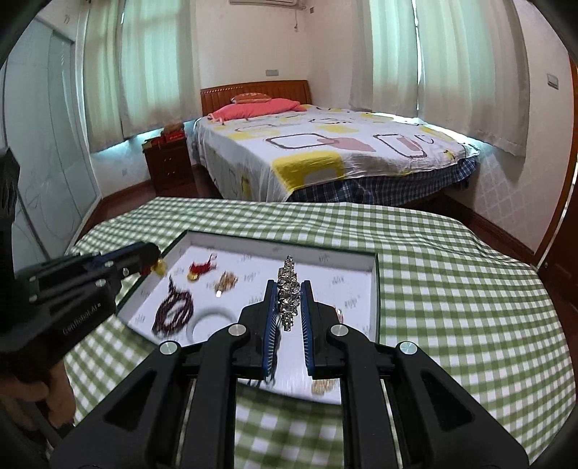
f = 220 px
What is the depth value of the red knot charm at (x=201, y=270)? 0.34 m
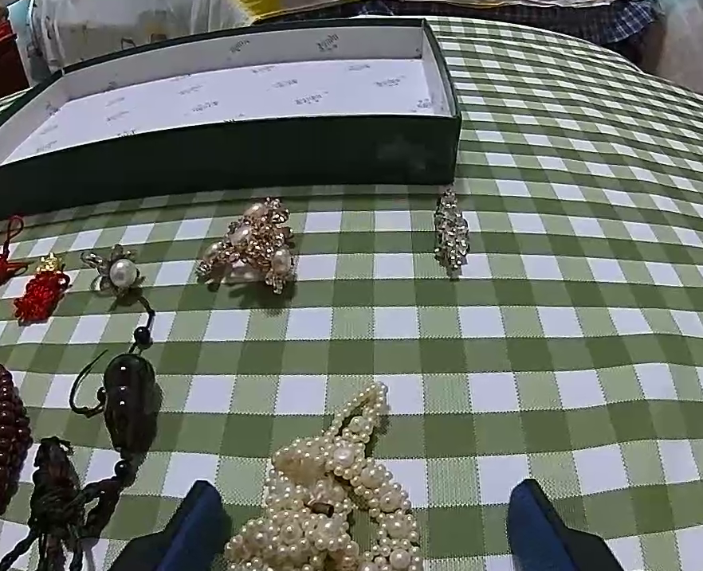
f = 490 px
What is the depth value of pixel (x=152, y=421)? 0.14 m
